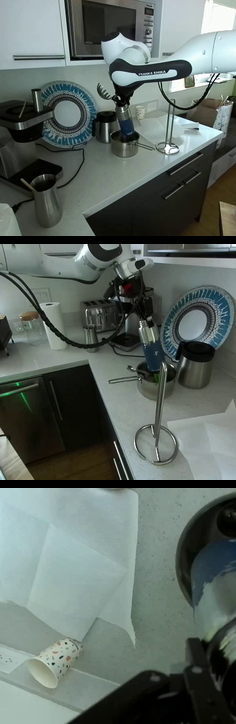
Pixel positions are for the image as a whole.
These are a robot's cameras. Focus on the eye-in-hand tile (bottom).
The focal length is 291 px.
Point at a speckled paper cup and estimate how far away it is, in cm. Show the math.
Pixel: (57, 660)
Edges: (37, 680), (68, 637)
Size in pixels = √((68 − 37)² + (680 − 637)²) = 53 px
Actual size ≈ 12.5 cm
Depth = focal length × actual size / size in pixels = 291 × 12.5 / 53 = 68.6 cm
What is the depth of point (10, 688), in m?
0.74
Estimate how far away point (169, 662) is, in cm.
61.5
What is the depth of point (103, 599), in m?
0.58
